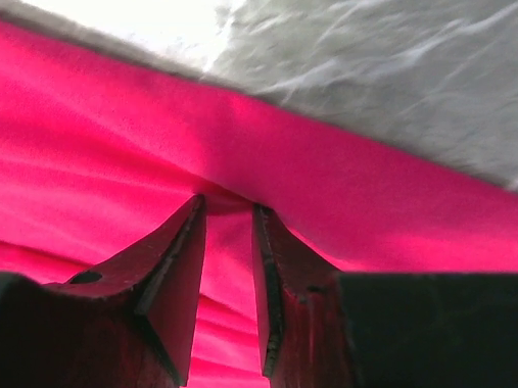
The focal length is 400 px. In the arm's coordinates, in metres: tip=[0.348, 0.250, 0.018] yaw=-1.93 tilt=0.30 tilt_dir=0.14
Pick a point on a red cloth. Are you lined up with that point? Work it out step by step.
Red cloth: pixel (51, 149)
Going straight down, the gripper lands at: (227, 204)
Offset right in the picture ≈ -0.063 m
Offset up in the picture ≈ 0.020 m
Picture right, in the arm's axes = (cos(yaw), sin(yaw)) = (cos(-1.93), sin(-1.93)) = (-0.352, -0.936)
Picture up, in the arm's axes = (-sin(yaw), cos(yaw)) = (0.936, -0.352)
Move = offset right × picture right + offset up × picture up = -0.063 × (-0.352, -0.936) + 0.020 × (0.936, -0.352) = (0.041, 0.052) m
Goal = tip + move = (0.348, 0.250) + (0.041, 0.052) = (0.389, 0.302) m
Length of the move = √(0.041² + 0.052²) = 0.066 m
Lined up (within 0.02 m)? 0.066 ≥ 0.02, so no
